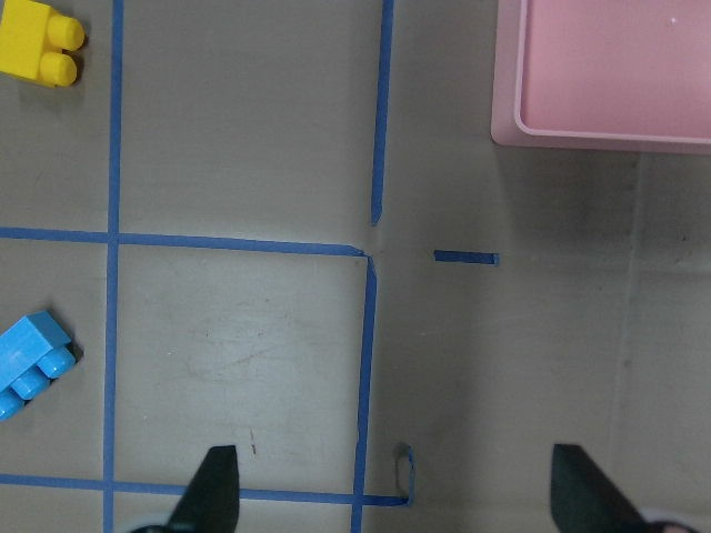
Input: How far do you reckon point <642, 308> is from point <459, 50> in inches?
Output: ~11.4 inches
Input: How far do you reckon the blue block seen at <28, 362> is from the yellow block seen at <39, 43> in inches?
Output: ~10.8 inches
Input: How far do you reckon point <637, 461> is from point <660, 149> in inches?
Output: ~11.4 inches
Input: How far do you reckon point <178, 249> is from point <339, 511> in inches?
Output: ~11.5 inches
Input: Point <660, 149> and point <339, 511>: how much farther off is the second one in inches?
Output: ~2.7 inches
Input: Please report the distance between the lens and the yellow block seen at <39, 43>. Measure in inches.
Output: ~16.9 inches
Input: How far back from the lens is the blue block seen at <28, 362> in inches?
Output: ~17.8 inches
